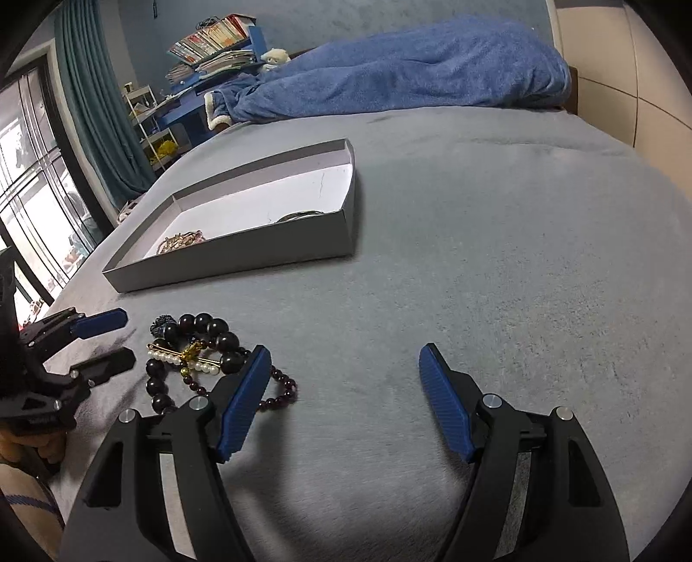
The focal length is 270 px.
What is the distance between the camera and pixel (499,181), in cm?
23.4
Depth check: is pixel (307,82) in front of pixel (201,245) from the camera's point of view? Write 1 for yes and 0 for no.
0
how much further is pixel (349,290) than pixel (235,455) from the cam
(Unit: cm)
6.5
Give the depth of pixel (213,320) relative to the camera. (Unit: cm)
15.1
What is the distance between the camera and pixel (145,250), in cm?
29.1
